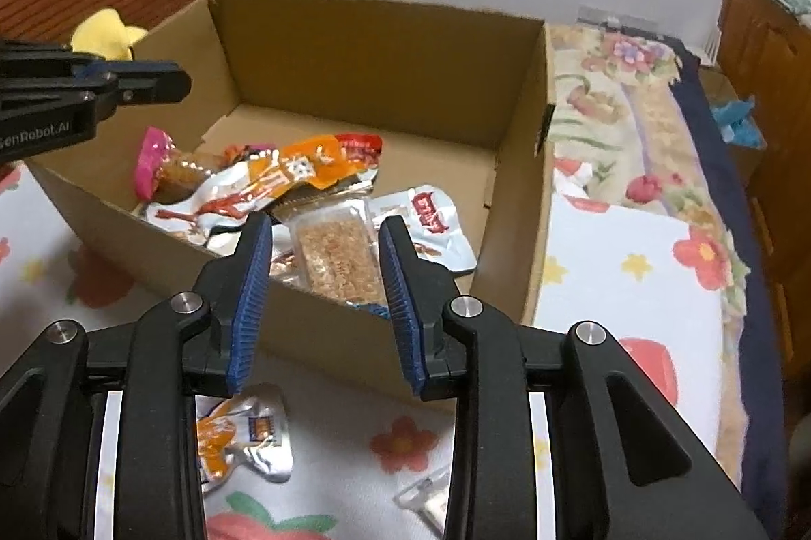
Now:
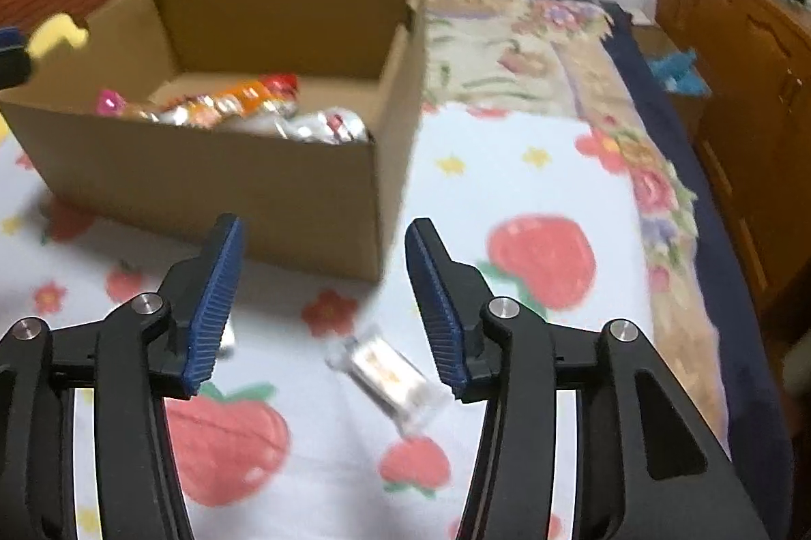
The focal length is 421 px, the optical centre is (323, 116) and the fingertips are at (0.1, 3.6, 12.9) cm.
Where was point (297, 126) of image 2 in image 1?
[379, 205]
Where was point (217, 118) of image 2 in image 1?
[283, 184]
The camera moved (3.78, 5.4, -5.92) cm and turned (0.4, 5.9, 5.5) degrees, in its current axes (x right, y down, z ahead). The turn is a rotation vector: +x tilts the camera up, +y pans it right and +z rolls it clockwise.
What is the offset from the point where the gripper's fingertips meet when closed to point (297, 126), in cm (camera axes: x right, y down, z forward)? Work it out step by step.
Same point in image 1: (379, 205)
Lens distortion: small
Corrected for the turn = (379, 205) rotated by (-0.4, -5.9, -5.5) degrees = (344, 204)
Shift in y = 204 - 126 = 78 px
Pixels from centre = 204 - 116 = 88 px
Depth = (focal length × move down - pixels from centre × move ahead) / shift = (421 × 5.4 - 88 × (-5.92)) / 78 = (2273.4 - (-520.96)) / 78 = 2794.36 / 78 = 35.8 cm
Right of the camera = (x - centre x) × depth / focal length = (297 - 323) × 35.8 / 421 = -2.2 cm
Down from the camera = (y - centre y) × depth / focal length = (126 - 116) × 35.8 / 421 = 0.9 cm
From the fingertips = (right, down, depth) - fingertips = (-2.2, 0.9, 35.8) - (0.1, 3.6, 12.9) = (-2.3, -2.7, 22.9) cm
If I closed now, would that point be between the fingertips? no
